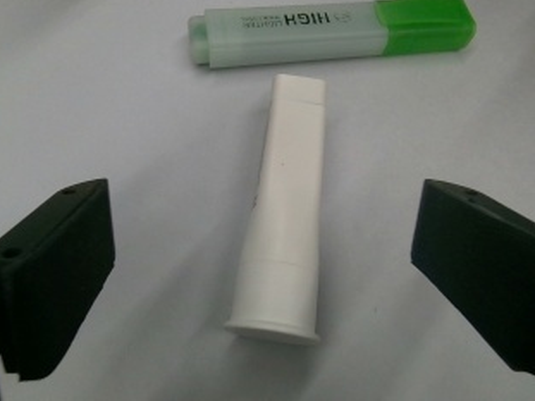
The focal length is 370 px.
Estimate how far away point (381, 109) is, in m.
0.15
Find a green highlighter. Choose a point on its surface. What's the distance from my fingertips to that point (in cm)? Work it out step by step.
Where the fingertips would meet: pixel (271, 219), depth ≈ 11.4 cm
Green highlighter: pixel (417, 24), depth ≈ 15.7 cm
Forward = object depth − fingertip depth = 15.7 − 11.4 = 4.3 cm
Right of the fingertips ≈ 6.6 cm
Down from the fingertips ≈ -7.9 cm
Total distance = √(forward² + right² + down²) = √(4.3² + 6.6² + (-7.9)²) = 11.2 cm
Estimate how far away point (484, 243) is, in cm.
7.7
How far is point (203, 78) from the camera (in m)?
0.16
